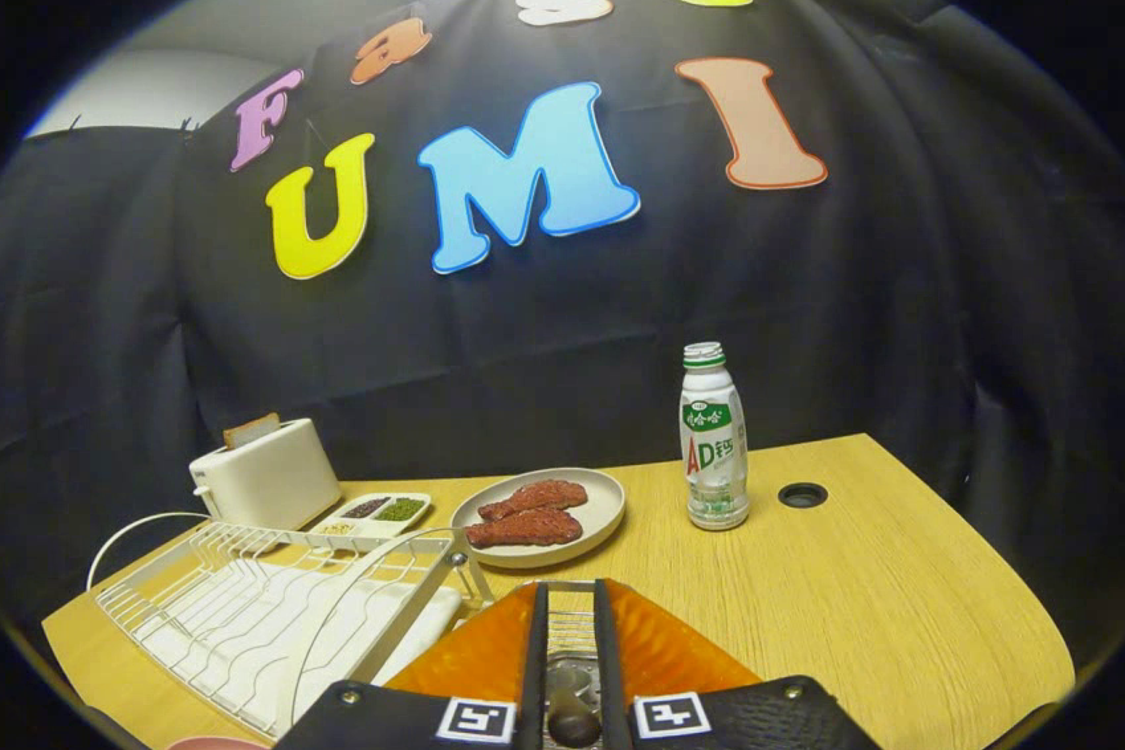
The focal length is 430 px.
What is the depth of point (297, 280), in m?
0.689
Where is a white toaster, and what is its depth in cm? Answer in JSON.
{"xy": [267, 471], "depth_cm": 49.5}
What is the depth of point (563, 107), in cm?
48.2
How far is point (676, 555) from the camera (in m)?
0.358
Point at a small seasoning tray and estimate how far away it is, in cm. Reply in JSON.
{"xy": [379, 510], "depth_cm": 55.2}
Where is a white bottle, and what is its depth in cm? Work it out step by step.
Pixel: (713, 437)
Edge pixels: (680, 439), (745, 433)
Apparent size = √((745 − 680)² + (439 − 433)²) = 65 px
True size ≈ 5.7 cm
Distance = focal length × true size / apparent size = 430 × 5.7 / 65 = 37.7 cm
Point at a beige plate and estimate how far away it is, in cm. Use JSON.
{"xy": [602, 493], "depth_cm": 49.7}
